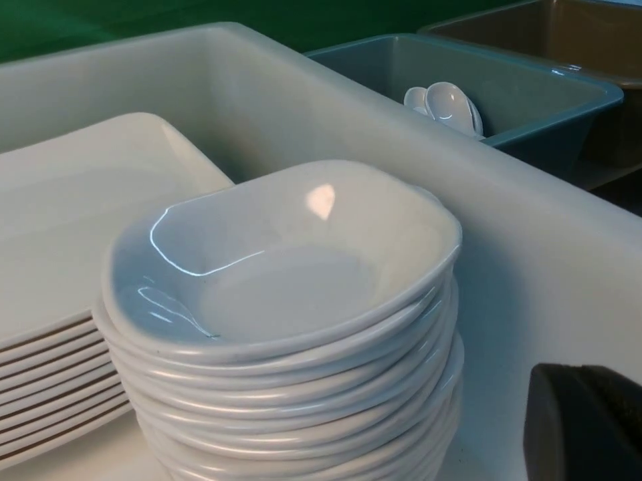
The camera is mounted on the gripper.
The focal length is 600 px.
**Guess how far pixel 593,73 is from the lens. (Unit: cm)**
50.0

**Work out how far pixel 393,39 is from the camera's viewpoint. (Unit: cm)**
67.9

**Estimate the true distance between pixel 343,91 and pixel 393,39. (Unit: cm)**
37.4

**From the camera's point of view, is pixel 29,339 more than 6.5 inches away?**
Yep

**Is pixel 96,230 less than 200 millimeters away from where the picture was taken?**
Nope

